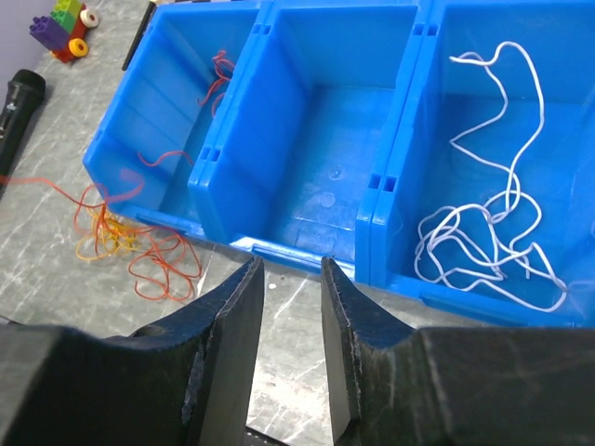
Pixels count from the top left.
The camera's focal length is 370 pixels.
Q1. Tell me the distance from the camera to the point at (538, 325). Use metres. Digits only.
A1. 0.250

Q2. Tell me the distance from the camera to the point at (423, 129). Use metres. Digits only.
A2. 0.308

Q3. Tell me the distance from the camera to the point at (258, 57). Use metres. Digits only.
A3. 0.337

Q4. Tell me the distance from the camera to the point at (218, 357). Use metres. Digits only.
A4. 0.073

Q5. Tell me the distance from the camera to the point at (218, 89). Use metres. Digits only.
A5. 0.487

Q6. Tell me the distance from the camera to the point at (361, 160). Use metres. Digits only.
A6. 0.391

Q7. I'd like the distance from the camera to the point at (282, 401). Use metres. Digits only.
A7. 0.342

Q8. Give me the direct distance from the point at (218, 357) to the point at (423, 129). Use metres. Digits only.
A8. 0.283

